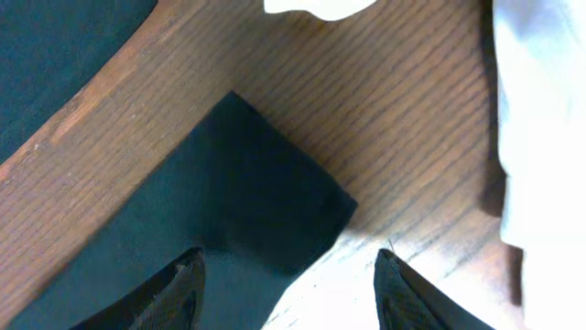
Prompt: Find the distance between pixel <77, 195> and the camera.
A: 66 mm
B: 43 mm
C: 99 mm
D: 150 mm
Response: D

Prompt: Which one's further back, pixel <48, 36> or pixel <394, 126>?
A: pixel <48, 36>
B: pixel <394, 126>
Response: A

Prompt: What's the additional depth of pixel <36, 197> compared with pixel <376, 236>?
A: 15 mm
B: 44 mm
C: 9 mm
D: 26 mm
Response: D

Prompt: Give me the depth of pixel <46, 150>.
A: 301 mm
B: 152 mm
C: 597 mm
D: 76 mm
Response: B

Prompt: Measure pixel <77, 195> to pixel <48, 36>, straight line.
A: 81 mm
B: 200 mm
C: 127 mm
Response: A

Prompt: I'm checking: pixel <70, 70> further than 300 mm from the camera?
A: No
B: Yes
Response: A

